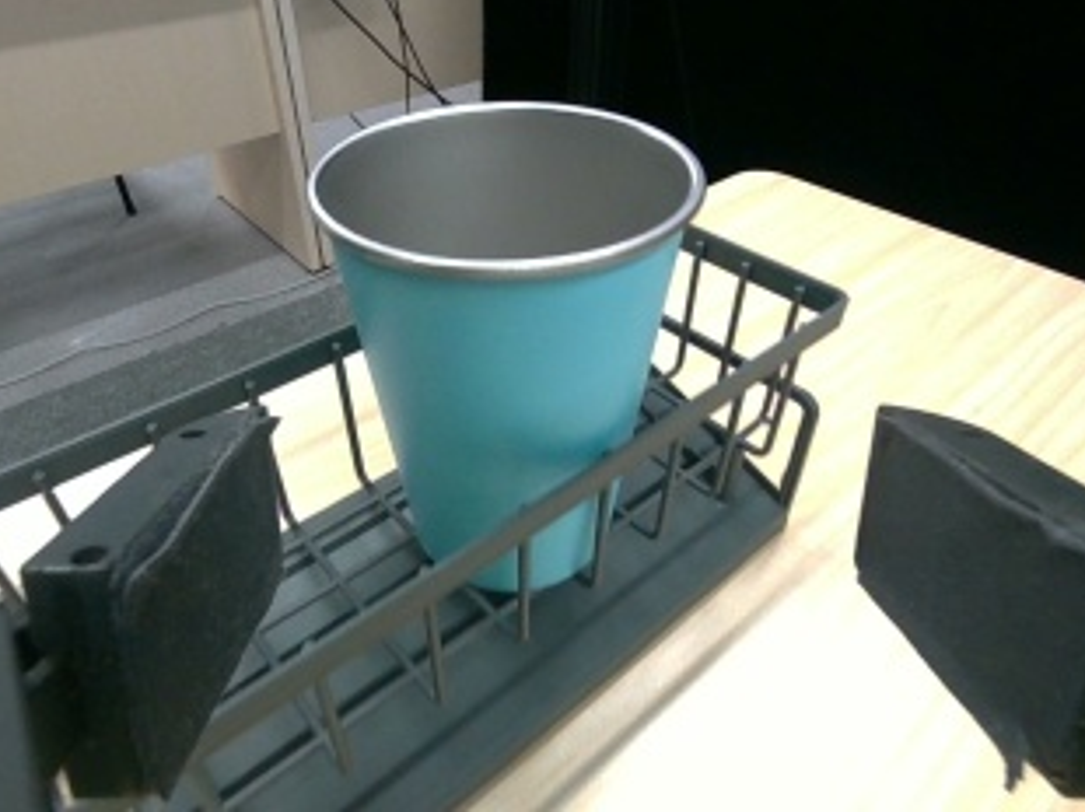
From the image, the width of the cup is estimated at 7.1 cm.
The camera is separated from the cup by 21.1 cm.
